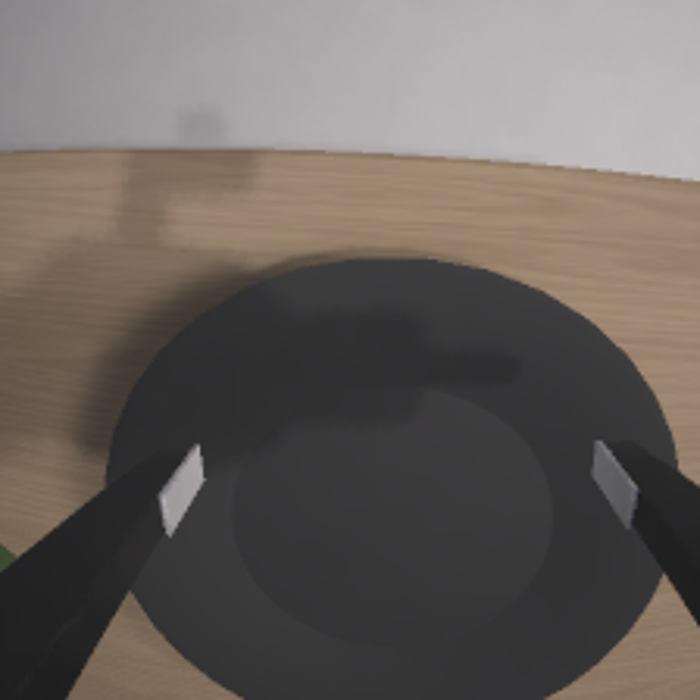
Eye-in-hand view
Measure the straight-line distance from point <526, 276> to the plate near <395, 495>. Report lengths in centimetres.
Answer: 9.1
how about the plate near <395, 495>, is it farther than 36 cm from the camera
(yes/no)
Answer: No
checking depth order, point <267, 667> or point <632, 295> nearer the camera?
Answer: point <632, 295>
